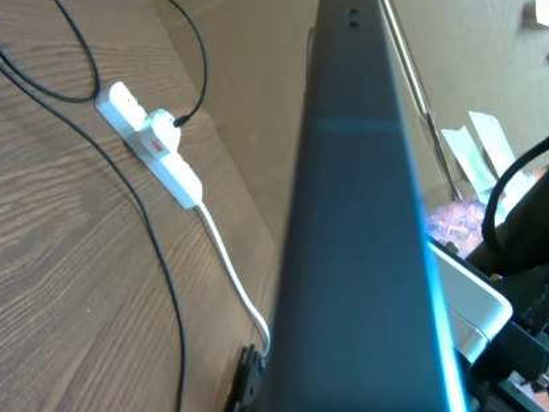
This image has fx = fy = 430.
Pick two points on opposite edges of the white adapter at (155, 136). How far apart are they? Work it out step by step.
Physical size ≈ 19.8 cm
Opposite edges: (111, 86), (201, 188)
Size in pixels = √((201 - 111)² + (188 - 86)²) = 136 px
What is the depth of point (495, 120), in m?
0.946
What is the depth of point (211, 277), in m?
0.659
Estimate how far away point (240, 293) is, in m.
0.728
